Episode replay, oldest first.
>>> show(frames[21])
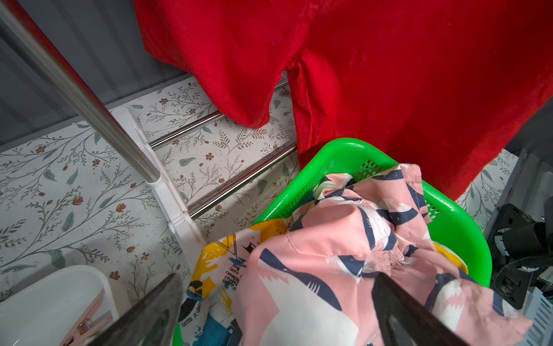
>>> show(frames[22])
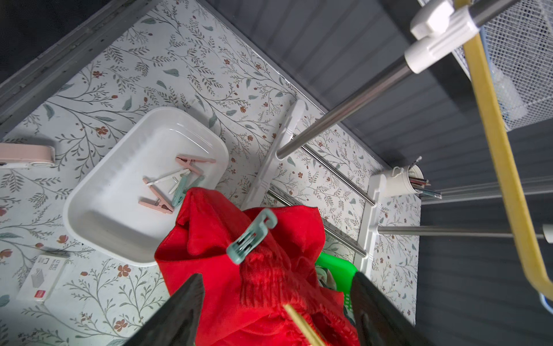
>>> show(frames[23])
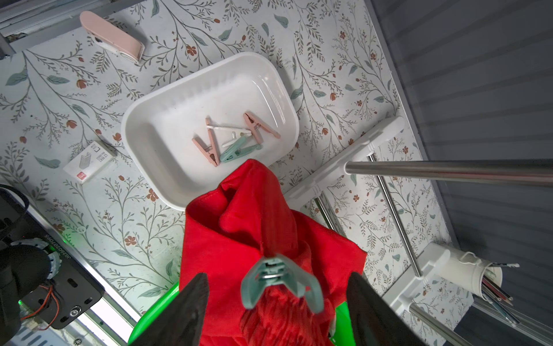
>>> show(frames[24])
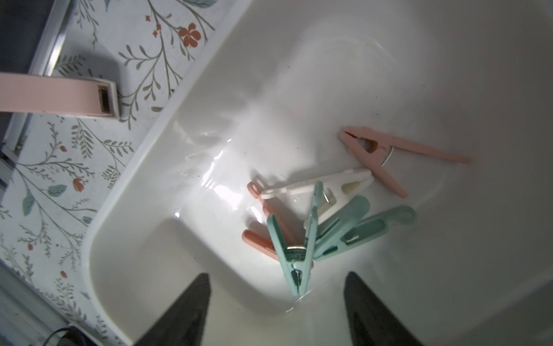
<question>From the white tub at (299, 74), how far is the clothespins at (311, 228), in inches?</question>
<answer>3.8 inches</answer>
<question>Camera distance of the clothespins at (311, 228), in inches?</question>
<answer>5.2 inches</answer>
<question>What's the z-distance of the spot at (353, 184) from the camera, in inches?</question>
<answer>5.3 inches</answer>
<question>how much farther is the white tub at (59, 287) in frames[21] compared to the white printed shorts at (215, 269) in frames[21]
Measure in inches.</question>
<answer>2.1 inches</answer>
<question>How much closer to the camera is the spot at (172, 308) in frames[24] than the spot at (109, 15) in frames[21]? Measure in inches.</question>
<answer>11.9 inches</answer>
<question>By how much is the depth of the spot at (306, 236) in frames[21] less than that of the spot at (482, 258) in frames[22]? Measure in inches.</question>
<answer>18.3 inches</answer>
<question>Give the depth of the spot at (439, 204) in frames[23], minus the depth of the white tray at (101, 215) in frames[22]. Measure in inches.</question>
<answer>10.5 inches</answer>
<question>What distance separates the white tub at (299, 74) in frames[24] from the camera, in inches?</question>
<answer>5.2 inches</answer>
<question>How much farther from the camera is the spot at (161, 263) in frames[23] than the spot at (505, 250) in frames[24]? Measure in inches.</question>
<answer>9.5 inches</answer>
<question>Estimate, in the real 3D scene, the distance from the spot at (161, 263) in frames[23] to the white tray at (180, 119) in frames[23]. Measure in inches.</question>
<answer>9.1 inches</answer>
